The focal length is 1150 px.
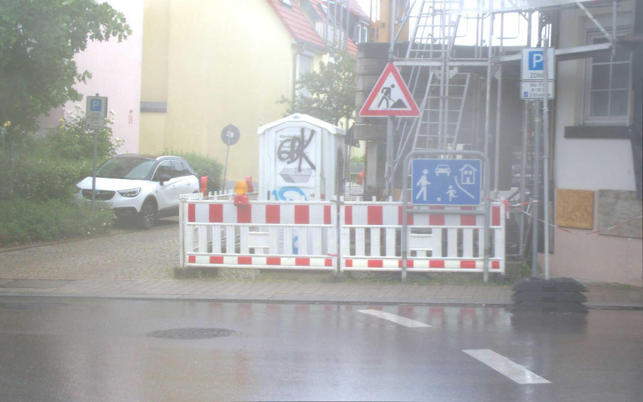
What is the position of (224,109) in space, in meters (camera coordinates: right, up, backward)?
(-3.42, 3.13, -41.38)

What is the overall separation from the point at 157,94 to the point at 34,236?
77.2ft

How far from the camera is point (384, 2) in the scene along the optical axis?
22.3 meters

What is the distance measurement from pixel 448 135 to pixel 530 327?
759 cm

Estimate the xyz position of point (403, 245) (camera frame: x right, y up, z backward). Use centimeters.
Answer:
(139, -79, -1890)

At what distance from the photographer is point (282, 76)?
134 feet

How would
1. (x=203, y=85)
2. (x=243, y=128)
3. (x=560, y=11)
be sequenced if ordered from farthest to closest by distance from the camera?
(x=203, y=85)
(x=243, y=128)
(x=560, y=11)

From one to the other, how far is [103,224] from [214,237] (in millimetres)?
5503

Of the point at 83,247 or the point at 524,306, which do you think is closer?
the point at 524,306

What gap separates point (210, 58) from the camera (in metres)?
41.4

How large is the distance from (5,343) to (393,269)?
20.1ft

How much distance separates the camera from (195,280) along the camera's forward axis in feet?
50.6

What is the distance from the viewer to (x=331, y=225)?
15.1 metres

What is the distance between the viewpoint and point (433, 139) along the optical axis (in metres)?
19.3

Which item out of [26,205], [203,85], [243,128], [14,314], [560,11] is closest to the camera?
[14,314]

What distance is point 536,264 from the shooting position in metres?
16.6

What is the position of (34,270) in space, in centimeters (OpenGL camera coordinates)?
(-416, -107, -1673)

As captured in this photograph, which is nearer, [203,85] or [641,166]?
[641,166]

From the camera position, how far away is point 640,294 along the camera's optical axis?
14.1 metres

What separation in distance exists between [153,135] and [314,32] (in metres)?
7.05

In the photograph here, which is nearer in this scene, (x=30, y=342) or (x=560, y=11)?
(x=30, y=342)

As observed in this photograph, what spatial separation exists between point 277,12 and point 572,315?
29.7 m

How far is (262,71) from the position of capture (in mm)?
40926
